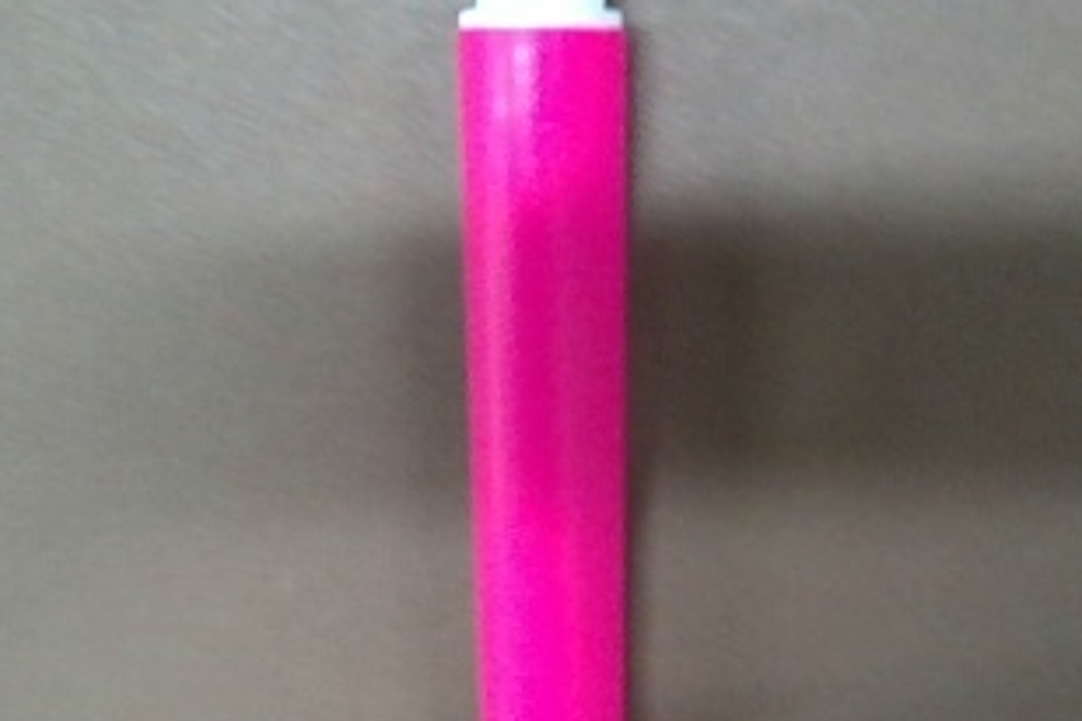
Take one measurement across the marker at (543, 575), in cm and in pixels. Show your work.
Physical span: about 1.4 cm
Opposite edges: (478, 577), (625, 573)
Apparent span = sqrt((625 - 478)^2 + (577 - 573)^2) = 147 px
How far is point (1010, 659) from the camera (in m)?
0.14
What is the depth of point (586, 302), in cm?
12.3
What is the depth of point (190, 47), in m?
0.13
